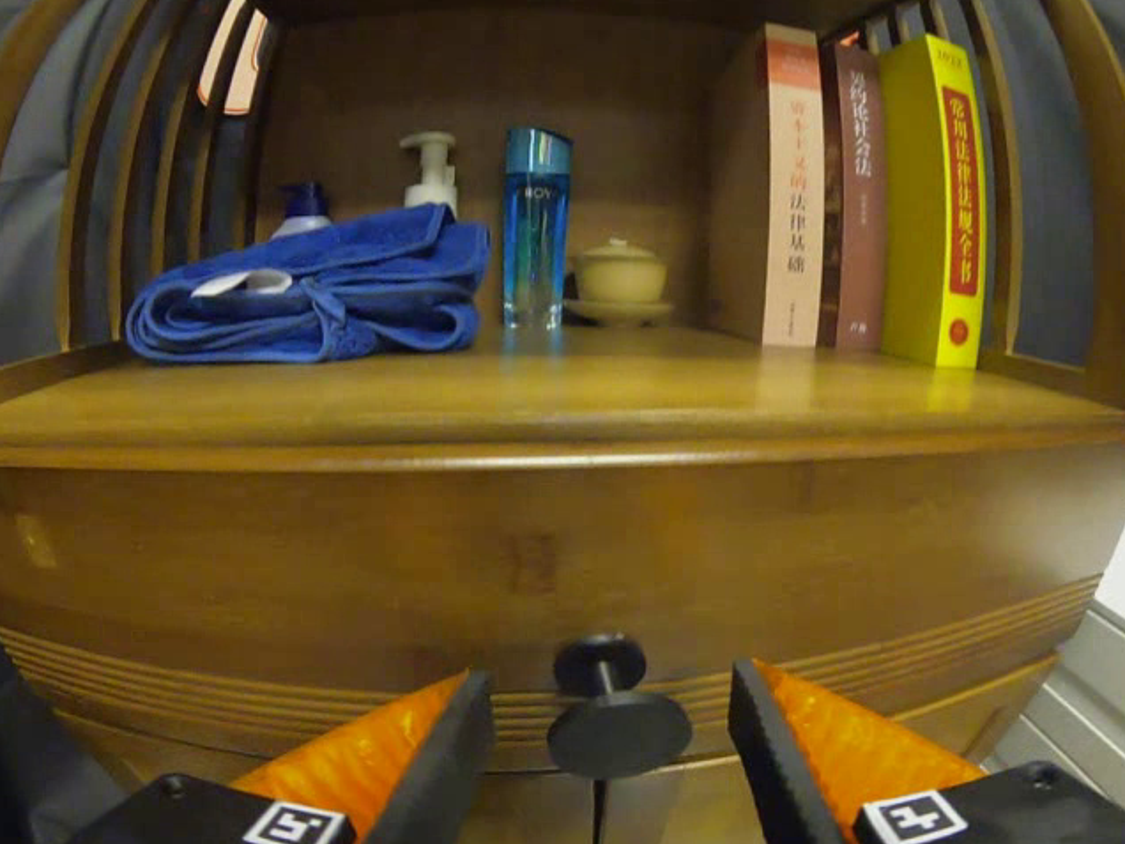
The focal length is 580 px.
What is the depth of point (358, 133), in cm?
41.6
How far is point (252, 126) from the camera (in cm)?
37.6
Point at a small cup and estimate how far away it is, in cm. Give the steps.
Pixel: (619, 269)
Endpoints: (577, 271), (665, 271)
Size in pixels = 665 - 577 = 88 px
Actual size ~ 7.2 cm
Distance from the camera = focal length * actual size / size in pixels = 580 * 7.2 / 88 = 47.5 cm
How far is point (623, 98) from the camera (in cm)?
43.9
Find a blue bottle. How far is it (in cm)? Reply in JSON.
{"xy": [533, 145], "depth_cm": 40.9}
